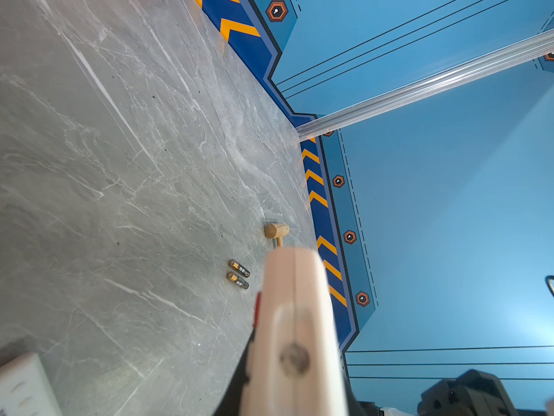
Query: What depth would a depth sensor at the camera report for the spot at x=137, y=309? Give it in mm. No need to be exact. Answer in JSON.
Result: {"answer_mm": 215}
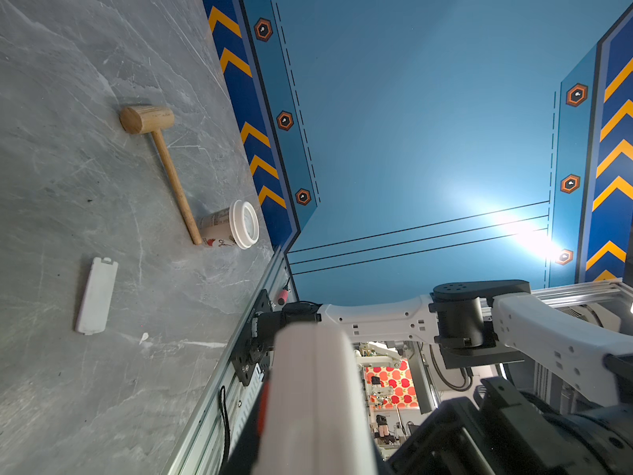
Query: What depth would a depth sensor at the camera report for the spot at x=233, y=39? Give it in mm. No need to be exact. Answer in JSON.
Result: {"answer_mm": 638}
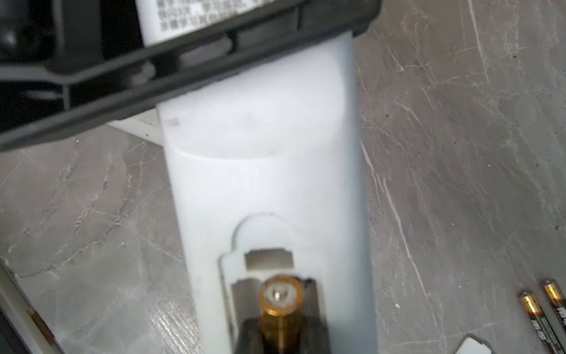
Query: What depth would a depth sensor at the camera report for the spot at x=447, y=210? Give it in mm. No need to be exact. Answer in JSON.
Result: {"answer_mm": 288}
